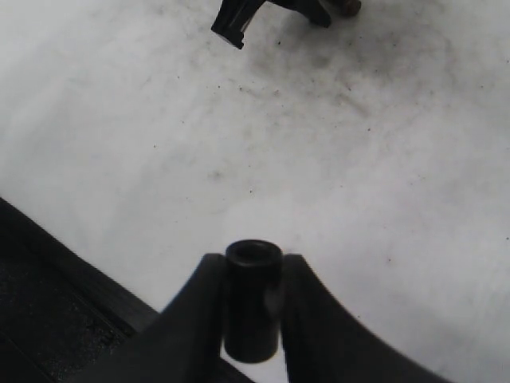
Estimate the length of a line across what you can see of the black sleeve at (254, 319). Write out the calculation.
Real size ≈ 3.5 cm
Edge pixels: (254, 239), (254, 363)
Size in the image = 363 − 239 = 124 px
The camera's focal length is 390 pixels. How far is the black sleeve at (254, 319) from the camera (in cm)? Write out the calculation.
Depth = focal length × real size ÷ size in the image = 390 × 3.5 ÷ 124 = 11.0 cm
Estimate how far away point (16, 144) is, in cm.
38.8
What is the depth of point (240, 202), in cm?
32.9
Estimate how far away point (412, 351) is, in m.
0.278
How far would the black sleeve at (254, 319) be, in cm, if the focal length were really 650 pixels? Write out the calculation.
Depth = focal length × real size ÷ size in the image = 650 × 3.5 ÷ 124 = 18.3 cm
